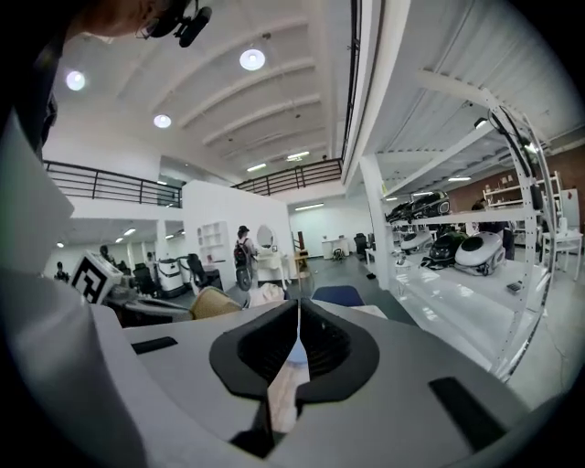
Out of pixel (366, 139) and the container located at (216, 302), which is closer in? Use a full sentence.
Comparing pixel (366, 139) with the container located at (216, 302), the nearer to the camera is the container located at (216, 302).
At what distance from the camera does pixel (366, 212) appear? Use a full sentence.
Looking through the camera, pixel (366, 212) is about 17.2 feet away.
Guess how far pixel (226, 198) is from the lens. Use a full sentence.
The distance between the camera and pixel (226, 198) comes out to 12.2 feet.
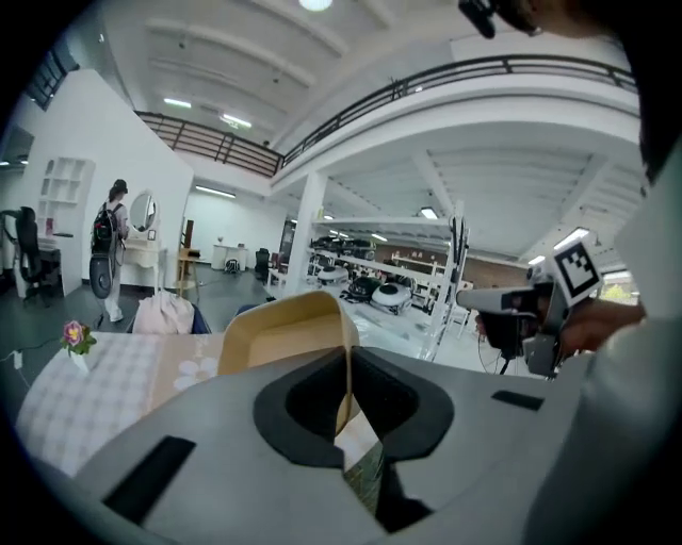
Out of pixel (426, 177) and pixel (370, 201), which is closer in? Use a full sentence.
Comparing pixel (426, 177) with pixel (370, 201), the nearer to the camera is pixel (426, 177).
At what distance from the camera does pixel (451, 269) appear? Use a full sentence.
Looking through the camera, pixel (451, 269) is about 3.1 feet away.
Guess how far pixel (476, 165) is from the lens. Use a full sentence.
The distance between the camera and pixel (476, 165) comes out to 4.7 feet.
